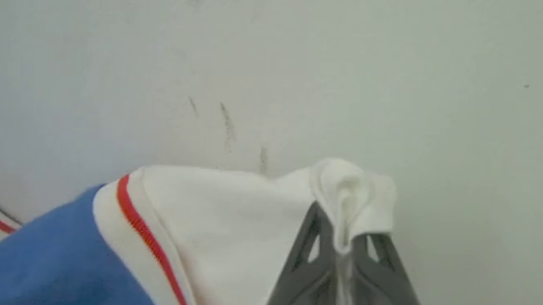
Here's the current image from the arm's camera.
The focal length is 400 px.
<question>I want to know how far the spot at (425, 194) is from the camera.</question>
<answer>13.5 cm.</answer>
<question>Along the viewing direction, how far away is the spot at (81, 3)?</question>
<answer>14.0 cm.</answer>
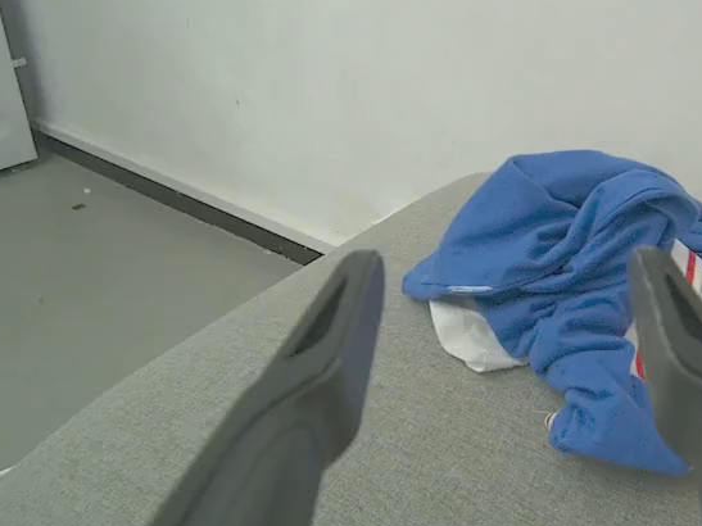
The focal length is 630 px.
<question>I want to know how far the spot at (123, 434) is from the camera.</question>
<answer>36.0 cm.</answer>
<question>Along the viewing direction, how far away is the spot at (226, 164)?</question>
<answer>116.6 cm.</answer>
